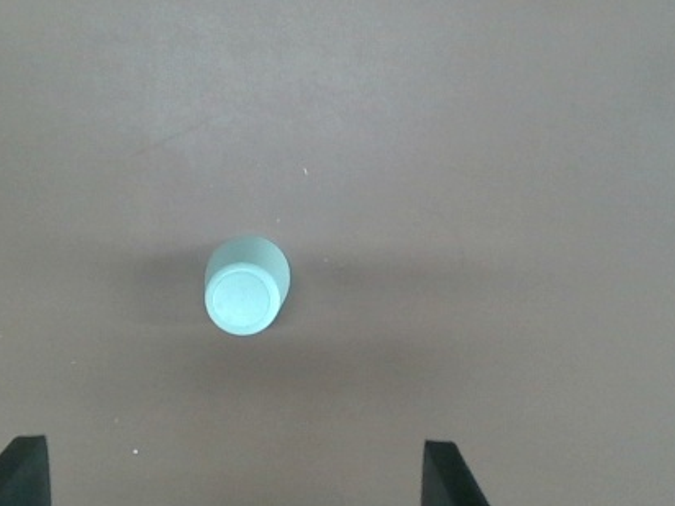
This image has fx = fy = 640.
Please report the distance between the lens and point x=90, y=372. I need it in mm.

The range from the camera to point x=90, y=372 is 558 mm.

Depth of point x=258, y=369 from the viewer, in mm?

Seen from the camera, point x=258, y=369 lies at a depth of 571 mm.

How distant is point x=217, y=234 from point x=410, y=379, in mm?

A straight line from point x=410, y=379 to point x=217, y=234 would be 217 mm long.

